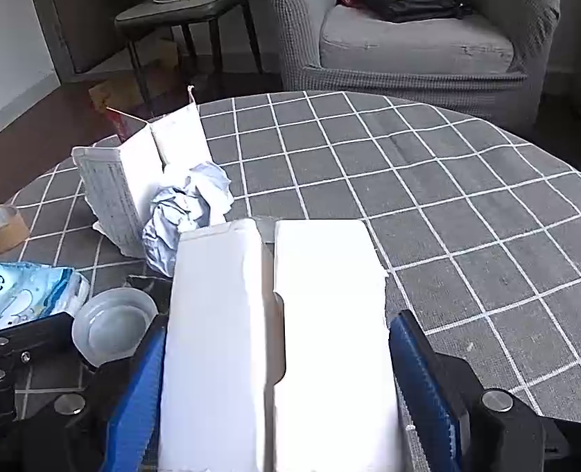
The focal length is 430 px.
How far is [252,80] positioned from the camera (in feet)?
5.39

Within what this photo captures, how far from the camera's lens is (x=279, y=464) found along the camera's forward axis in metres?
0.08

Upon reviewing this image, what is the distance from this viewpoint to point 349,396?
9.2 cm

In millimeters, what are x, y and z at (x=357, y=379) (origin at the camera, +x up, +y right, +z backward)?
(-34, 16, -95)

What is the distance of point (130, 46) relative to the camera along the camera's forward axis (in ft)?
4.29

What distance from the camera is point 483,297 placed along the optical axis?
189 mm

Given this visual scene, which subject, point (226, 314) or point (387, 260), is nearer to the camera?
point (226, 314)

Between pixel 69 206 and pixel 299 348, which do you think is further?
pixel 69 206

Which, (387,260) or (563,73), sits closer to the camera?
(387,260)

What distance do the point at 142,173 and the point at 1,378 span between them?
4.76 inches

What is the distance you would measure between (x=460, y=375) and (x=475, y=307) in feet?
0.37

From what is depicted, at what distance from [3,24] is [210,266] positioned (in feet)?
7.71

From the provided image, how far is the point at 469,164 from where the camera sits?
0.871 ft

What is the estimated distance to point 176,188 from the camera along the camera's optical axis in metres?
0.20

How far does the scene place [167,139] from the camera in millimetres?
207

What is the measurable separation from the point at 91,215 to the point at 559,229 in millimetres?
300

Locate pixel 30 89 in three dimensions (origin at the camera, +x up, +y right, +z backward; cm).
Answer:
(77.9, -141.4, -190.5)

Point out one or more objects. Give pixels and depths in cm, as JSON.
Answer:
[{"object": "flattened white box", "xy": [276, 357], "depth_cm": 10.3}]
